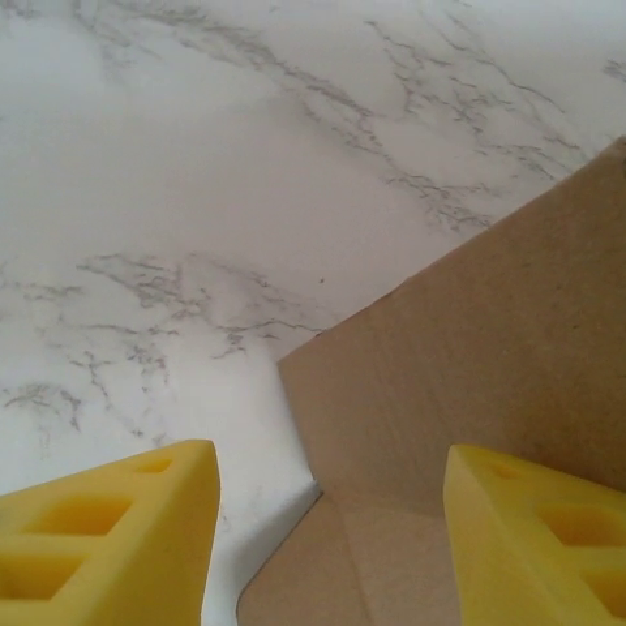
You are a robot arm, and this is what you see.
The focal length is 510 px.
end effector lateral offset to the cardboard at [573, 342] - Right by 0.037 m
